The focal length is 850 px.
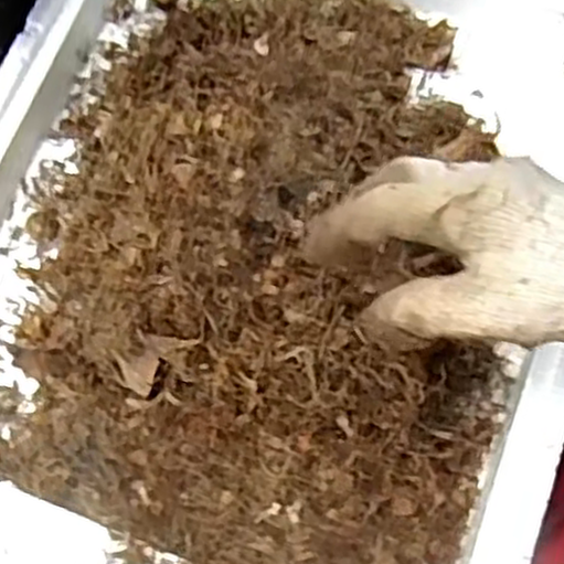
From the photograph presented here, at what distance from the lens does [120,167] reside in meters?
0.513

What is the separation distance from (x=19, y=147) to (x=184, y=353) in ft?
0.639

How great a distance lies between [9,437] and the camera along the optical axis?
0.476m

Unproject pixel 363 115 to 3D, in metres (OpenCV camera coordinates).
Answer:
(0.047, -0.098, 0.519)

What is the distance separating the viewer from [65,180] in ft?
1.736

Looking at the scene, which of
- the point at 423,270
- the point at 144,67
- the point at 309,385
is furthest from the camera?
the point at 144,67

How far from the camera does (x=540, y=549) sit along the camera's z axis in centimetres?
42.7

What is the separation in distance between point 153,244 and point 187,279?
3.0cm

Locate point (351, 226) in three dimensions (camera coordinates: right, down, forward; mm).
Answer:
(30, -24, 389)

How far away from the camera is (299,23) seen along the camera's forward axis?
56.4 centimetres

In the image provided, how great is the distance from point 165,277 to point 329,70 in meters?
0.188

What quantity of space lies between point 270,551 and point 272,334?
0.364 feet

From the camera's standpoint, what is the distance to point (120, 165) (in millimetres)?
515

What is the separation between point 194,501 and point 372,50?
1.014 feet

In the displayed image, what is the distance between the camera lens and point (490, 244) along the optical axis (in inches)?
14.22

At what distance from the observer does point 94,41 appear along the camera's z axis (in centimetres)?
58.1

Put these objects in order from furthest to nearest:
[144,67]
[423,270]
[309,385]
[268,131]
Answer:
1. [144,67]
2. [268,131]
3. [309,385]
4. [423,270]

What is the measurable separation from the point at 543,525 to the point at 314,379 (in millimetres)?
133

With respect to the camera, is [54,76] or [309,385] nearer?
[309,385]

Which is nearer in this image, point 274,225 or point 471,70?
point 274,225

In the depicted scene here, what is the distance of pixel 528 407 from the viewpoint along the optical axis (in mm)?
447

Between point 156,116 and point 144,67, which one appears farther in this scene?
point 144,67

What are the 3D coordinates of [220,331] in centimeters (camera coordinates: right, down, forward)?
(-3.4, 2.7, 45.4)
